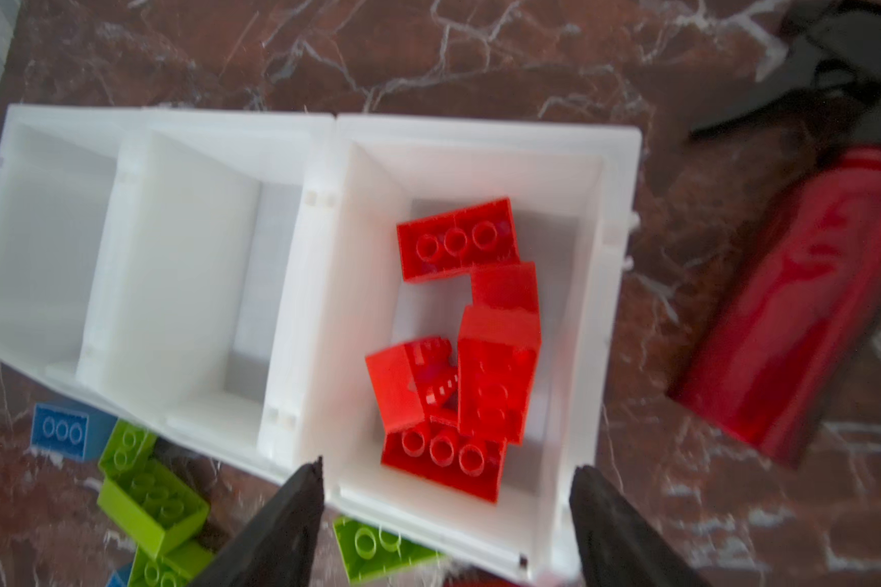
Question: Is it the green brick at (147,501) or the lime green lego at (378,554) that is closer to the gripper's fingertips?
Answer: lime green lego

Question: In comparison with the red lego at (453,241), is the green brick at (147,501) positioned left or right in the photo?
Answer: left

Question: To get the red lego at (453,241) to the lime green lego at (378,554), which way does it have to go in the frame: down or up?
Answer: down

